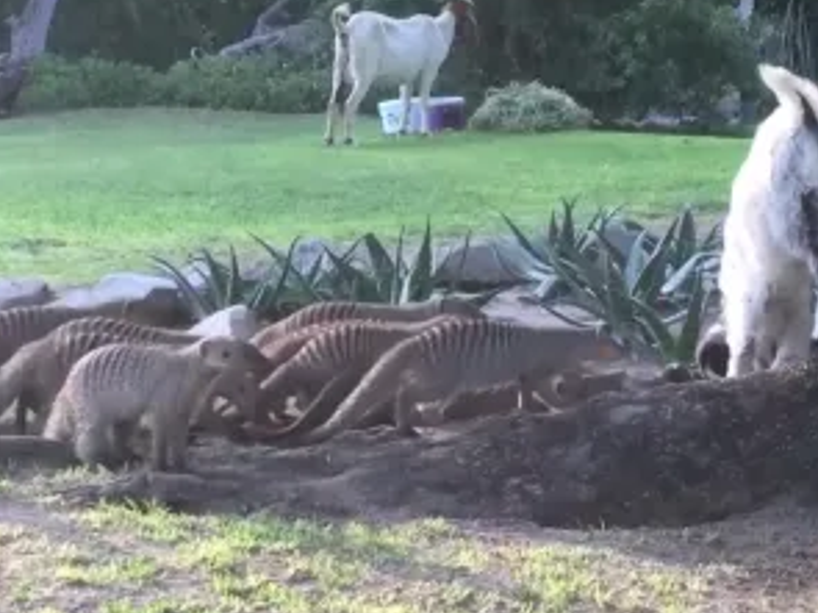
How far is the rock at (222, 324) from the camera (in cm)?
773.0
